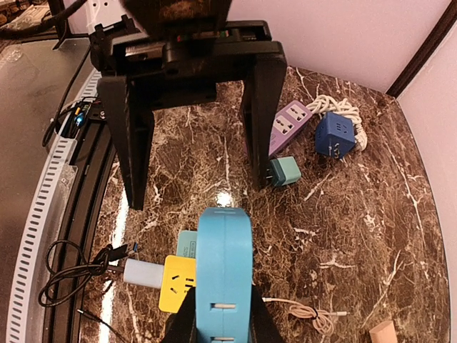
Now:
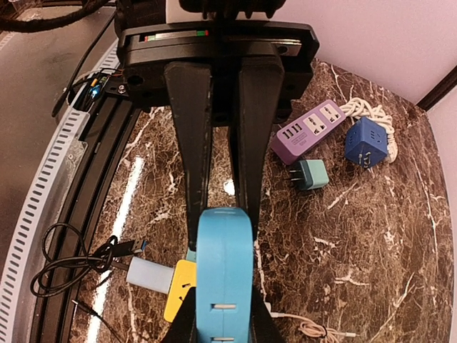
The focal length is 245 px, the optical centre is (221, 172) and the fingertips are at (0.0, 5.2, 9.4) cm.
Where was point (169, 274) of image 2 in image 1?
[160, 270]
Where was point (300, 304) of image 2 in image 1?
[289, 291]
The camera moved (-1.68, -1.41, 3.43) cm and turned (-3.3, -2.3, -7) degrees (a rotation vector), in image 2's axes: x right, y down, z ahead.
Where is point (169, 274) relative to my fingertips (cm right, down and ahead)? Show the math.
Same point in image 1: (160, 270)
Lens distortion: large, but it mostly cancels out here
With the camera's turn undone = (160, 270) rotated by (3.3, 2.3, 7) degrees = (161, 246)
Parallax in y = 246 - 274 = -28 px
Pixels from centre = 246 - 172 = 74 px
Depth = (focal length * move down - pixels from centre * move ahead) / parallax = (245 * (-1.41) - 74 * 3.43) / (-28) = (-345.45 - 253.82) / (-28) = -599.27 / (-28) = 21.4 cm
Right of the camera ~ -4.9 cm
Down from the camera ~ 9.6 cm
From the fingertips = (right, down, depth) - fingertips = (-4.9, 9.6, 21.4) - (0.0, 5.2, 9.4) = (-4.9, 4.4, 12.0) cm
Between the fingers? no
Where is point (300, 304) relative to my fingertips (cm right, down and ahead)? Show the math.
Same point in image 1: (289, 291)
Lens distortion: too large to triangulate
Estimated depth ~ 28.9 cm
Right of the camera ~ 10.7 cm
Down from the camera ~ 18.0 cm
From the fingertips = (right, down, depth) - fingertips = (10.7, 18.0, 28.9) - (0.0, 5.2, 9.4) = (10.7, 12.8, 19.5) cm
Between the fingers? no
